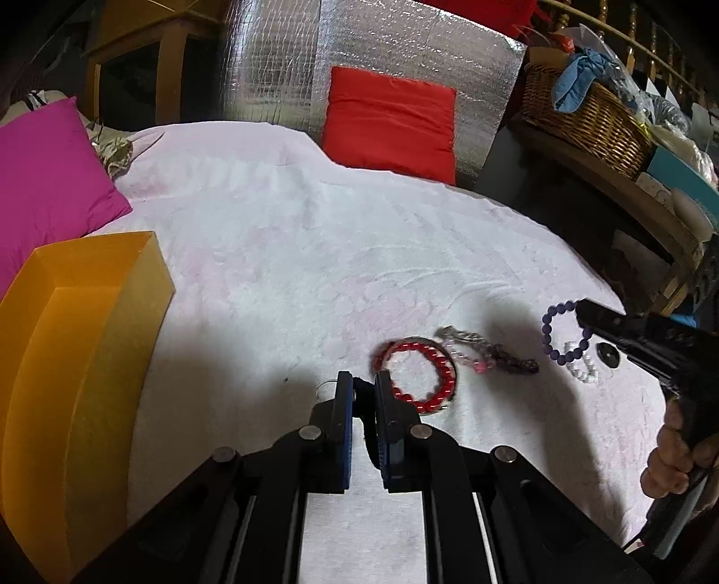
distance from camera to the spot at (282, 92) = 687 millimeters
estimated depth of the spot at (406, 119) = 652 millimeters
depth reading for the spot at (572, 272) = 421 millimeters
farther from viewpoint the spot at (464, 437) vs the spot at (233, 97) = the spot at (233, 97)
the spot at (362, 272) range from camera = 275 millimeters
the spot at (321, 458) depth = 69 millimeters
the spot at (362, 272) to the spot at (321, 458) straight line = 221 millimeters
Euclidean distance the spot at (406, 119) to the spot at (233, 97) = 598 millimeters
